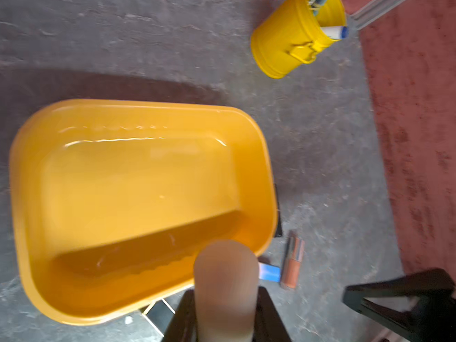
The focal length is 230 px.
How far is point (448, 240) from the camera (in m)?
0.567
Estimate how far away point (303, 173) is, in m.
0.434
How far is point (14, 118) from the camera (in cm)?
21.5
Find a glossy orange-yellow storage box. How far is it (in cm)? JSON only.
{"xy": [136, 182], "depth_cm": 26.1}
